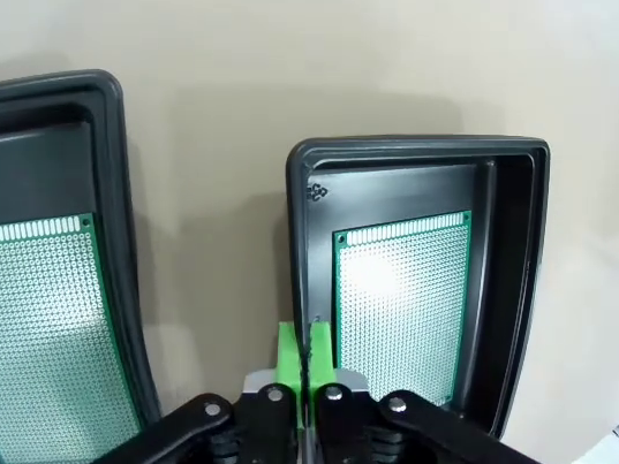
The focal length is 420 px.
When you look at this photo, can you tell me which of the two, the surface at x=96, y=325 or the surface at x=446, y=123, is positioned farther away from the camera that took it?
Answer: The surface at x=446, y=123
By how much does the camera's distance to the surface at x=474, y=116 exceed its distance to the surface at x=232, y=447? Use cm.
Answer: 10.8cm
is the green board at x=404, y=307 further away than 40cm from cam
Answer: No
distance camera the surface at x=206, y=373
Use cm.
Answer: 17.6cm
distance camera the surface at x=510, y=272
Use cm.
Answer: 18.0cm
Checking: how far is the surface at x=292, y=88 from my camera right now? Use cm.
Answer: 16.7cm
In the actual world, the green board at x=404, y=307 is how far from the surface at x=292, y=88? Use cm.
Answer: 10.6cm
